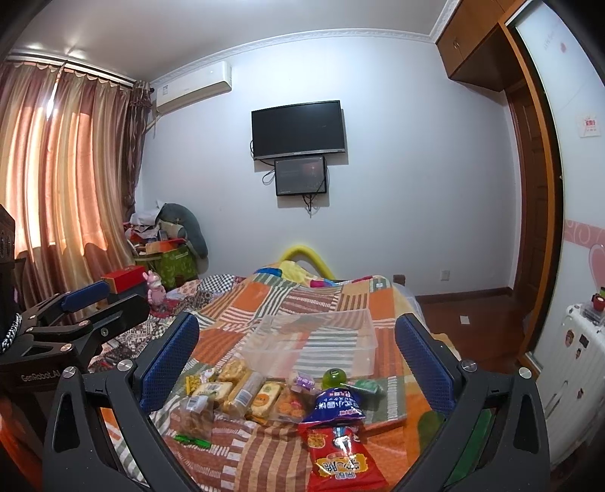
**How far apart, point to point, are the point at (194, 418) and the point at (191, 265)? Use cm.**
184.2 cm

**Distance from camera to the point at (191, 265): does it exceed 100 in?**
no

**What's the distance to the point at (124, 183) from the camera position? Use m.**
1.789 m

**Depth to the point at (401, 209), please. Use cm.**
168.5 cm

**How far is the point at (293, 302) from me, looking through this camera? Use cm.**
87.0 cm

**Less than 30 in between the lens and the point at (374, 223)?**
no

